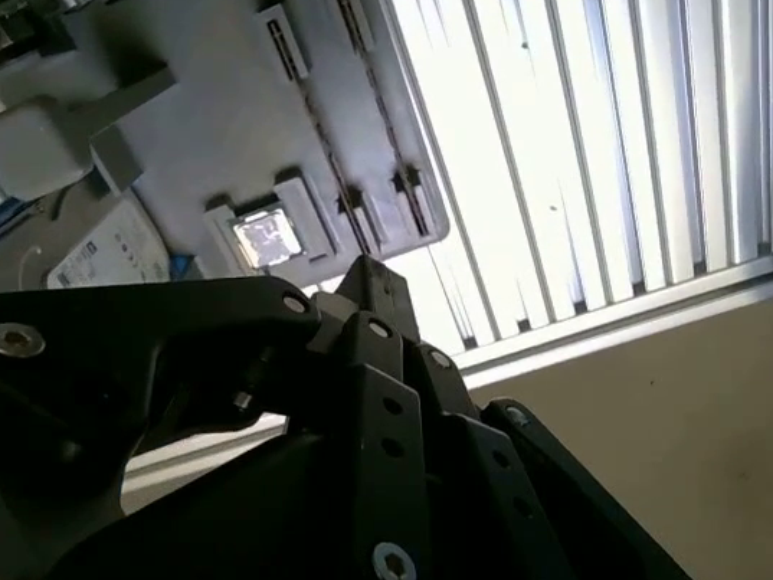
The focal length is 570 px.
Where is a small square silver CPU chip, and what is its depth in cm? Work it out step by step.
Location: (267, 236)
Edges: (255, 211), (278, 262)
Size in the image = sqrt((278 - 255)^2 + (262 - 211)^2) = 56 px
Actual size: about 3.4 cm
Depth = focal length * actual size / size in the image = 570 * 3.4 / 56 = 34.6 cm
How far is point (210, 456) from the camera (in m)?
0.47
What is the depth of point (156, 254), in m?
0.34
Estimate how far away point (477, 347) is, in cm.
41.1
